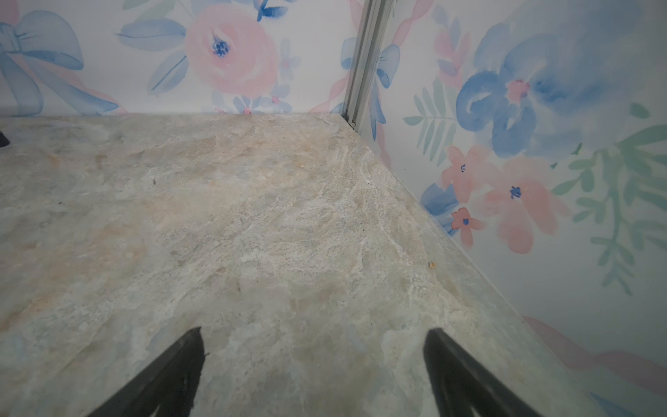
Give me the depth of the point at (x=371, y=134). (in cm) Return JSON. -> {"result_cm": 48.5}
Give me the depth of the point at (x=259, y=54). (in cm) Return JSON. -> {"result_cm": 40.0}
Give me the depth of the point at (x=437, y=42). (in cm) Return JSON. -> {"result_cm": 32.1}
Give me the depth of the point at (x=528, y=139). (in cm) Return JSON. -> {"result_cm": 24.1}
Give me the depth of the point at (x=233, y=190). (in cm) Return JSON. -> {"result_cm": 27.5}
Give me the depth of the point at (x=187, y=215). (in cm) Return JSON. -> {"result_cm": 24.0}
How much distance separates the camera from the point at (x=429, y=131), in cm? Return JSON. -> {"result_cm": 35.4}
